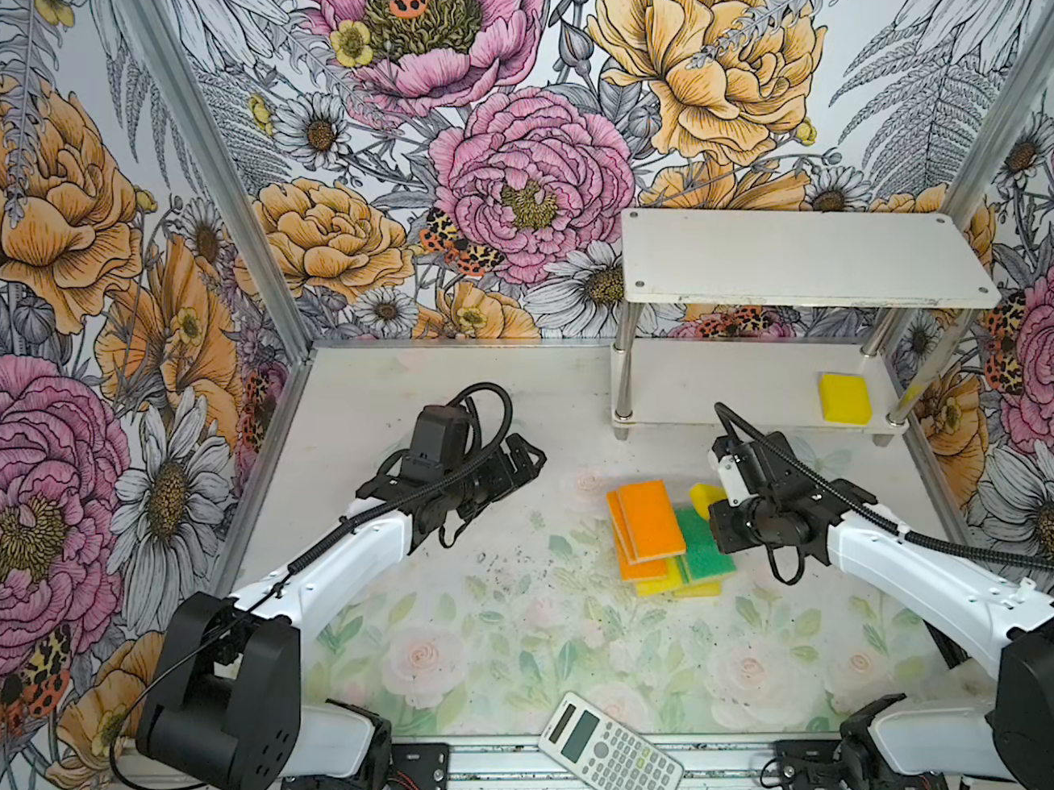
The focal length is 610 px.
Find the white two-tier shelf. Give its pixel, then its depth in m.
(667, 382), 1.082 m
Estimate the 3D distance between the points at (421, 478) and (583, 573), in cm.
35.6
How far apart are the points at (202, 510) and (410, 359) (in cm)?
46.1
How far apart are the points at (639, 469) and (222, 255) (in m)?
0.782
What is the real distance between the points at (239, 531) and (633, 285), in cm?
76.9
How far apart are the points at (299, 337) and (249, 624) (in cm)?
89.9
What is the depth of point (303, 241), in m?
1.107
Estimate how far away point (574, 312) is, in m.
1.240
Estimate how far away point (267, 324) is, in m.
1.170
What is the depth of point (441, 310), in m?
1.232
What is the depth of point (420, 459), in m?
0.683
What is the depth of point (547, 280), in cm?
117.0
